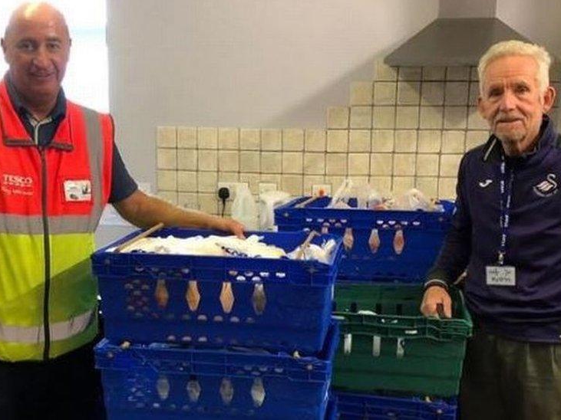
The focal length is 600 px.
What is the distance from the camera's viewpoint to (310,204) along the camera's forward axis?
2.10 meters

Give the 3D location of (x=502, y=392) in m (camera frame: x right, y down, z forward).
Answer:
(0.60, 0.50, 1.66)

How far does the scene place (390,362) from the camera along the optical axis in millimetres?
1574

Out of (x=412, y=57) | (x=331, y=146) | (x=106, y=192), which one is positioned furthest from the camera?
(x=331, y=146)

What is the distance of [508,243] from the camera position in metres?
1.59

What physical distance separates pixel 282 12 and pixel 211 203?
3.10 feet

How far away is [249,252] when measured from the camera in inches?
49.4

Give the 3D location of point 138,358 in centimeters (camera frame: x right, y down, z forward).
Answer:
(-29, 31, 122)

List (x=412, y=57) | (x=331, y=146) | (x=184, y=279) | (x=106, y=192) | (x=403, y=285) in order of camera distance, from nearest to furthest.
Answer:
1. (x=184, y=279)
2. (x=106, y=192)
3. (x=403, y=285)
4. (x=412, y=57)
5. (x=331, y=146)

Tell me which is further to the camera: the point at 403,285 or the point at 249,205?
the point at 249,205

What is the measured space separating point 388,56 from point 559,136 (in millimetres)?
986

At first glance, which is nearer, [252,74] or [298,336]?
[298,336]

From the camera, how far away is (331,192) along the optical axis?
9.03 ft

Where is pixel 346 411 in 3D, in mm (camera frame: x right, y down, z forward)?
(178, 546, 1627)

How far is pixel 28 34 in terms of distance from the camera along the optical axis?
1397 mm

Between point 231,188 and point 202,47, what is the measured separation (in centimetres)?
67

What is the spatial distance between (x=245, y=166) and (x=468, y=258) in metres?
1.31

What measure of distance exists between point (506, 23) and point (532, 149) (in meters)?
1.19

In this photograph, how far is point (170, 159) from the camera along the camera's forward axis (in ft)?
9.44

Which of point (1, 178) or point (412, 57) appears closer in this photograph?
point (1, 178)

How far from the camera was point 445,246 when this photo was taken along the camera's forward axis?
1.79 m

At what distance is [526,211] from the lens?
5.10 ft

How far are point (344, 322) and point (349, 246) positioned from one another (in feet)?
1.42
